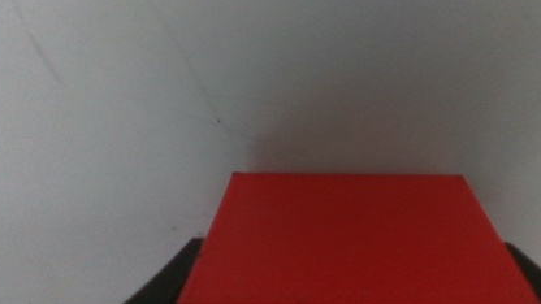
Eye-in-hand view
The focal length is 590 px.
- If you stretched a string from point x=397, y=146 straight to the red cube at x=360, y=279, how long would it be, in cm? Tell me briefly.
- The segment joining point x=397, y=146 and the red cube at x=360, y=279 has a length of 4.7cm.
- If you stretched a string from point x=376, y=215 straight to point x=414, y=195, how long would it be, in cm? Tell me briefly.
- The distance of point x=376, y=215 from point x=414, y=195 is about 1.4cm.
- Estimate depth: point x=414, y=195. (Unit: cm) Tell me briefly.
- Relative to the camera, point x=414, y=195 sits at a depth of 12.1cm.
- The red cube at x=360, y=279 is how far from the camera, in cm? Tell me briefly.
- The distance from the camera to the red cube at x=360, y=279 is 9.0cm.
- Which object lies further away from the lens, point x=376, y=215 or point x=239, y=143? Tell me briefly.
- Of point x=376, y=215 and point x=239, y=143, the camera is farther from point x=239, y=143.
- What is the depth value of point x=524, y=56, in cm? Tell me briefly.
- Point x=524, y=56 sits 12.1cm from the camera.
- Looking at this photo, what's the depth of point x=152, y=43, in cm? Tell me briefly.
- The camera sees point x=152, y=43 at a depth of 12.5cm.
